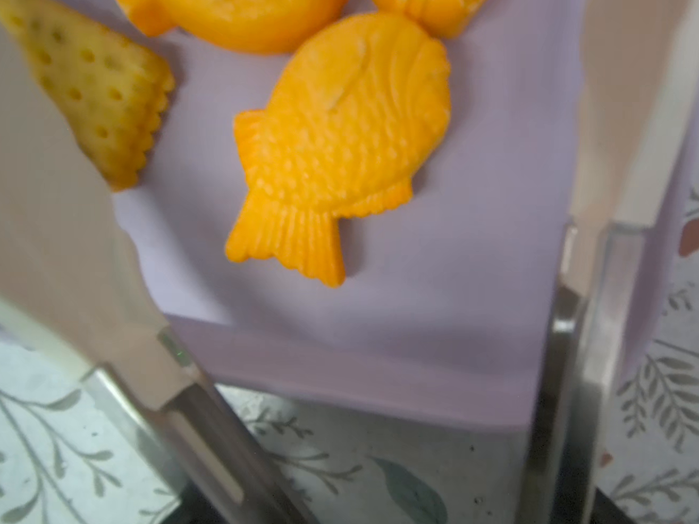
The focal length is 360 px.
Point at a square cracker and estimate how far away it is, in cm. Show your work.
Location: (101, 87)
Edges: (40, 87), (120, 34)
Size in pixels = √((120 − 40)² + (87 − 34)²) = 96 px
Real size ≈ 2.2 cm
Depth = focal length × real size / size in pixels = 360 × 2.2 / 96 = 8.3 cm
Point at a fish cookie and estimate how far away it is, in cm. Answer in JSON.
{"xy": [344, 148], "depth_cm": 7.7}
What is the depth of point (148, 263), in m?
0.094
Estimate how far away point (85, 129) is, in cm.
8.2
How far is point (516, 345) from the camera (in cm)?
9.6
